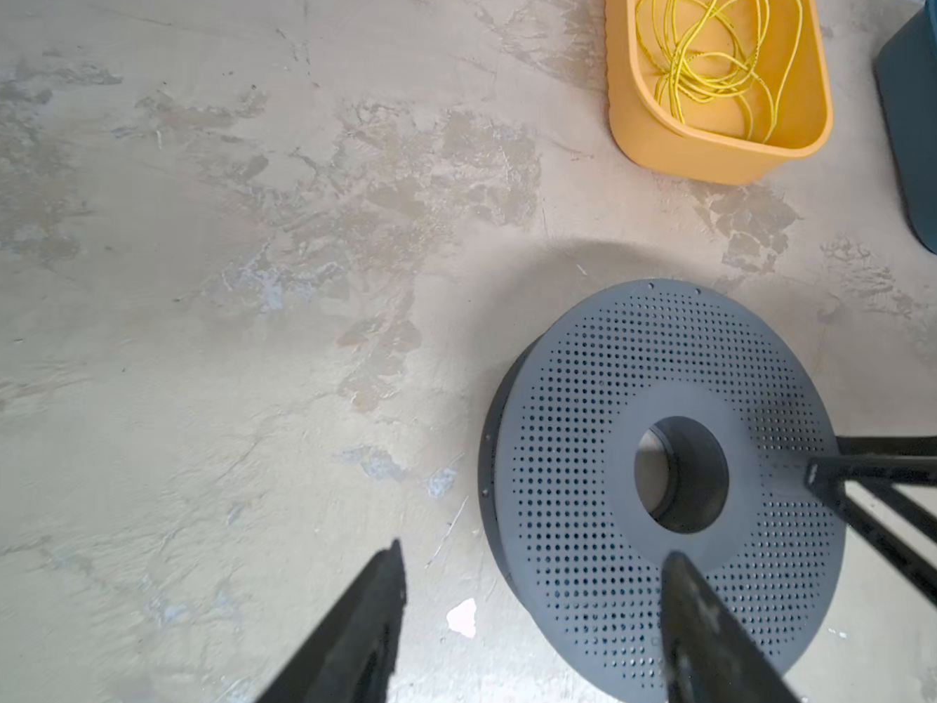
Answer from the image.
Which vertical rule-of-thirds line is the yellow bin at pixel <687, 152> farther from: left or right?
left
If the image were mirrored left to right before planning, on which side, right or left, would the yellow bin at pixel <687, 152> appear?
left
